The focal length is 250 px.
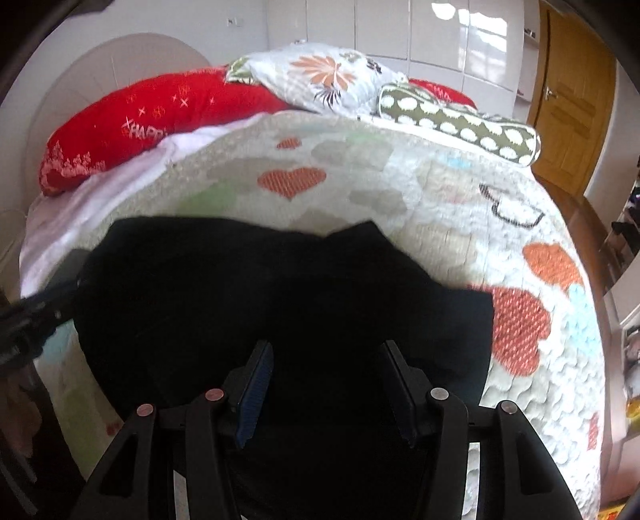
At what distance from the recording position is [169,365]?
136 mm

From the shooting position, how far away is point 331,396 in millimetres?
127

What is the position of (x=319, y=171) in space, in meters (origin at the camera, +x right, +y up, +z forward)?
(-0.003, 0.156, 0.319)

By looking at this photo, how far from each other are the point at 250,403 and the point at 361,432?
6.9 cm

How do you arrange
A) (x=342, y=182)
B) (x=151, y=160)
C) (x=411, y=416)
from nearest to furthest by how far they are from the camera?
(x=411, y=416)
(x=342, y=182)
(x=151, y=160)

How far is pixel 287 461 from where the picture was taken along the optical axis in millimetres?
105

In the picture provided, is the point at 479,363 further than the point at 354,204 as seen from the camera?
No

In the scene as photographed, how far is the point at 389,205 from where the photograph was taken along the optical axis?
265 mm

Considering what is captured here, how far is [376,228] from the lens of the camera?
0.201m

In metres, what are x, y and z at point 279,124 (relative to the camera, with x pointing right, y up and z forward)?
(-0.094, 0.353, 0.461)

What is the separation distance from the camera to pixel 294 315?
157 millimetres

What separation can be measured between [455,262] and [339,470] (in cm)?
19.2

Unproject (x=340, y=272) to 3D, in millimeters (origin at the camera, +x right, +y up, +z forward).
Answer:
(13, 8, 174)

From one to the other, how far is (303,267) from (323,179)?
178mm

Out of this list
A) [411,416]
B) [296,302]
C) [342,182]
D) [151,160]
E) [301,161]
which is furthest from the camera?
[151,160]

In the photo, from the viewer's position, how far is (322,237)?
0.658 feet

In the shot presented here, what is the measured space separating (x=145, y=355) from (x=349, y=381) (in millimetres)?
140

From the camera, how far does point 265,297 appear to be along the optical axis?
0.165 metres

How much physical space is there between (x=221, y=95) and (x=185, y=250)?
598 mm

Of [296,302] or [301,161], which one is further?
[301,161]

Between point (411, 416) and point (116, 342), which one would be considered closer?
point (411, 416)

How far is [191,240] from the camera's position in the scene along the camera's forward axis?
0.637 feet

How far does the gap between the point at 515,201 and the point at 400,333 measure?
31.8 cm
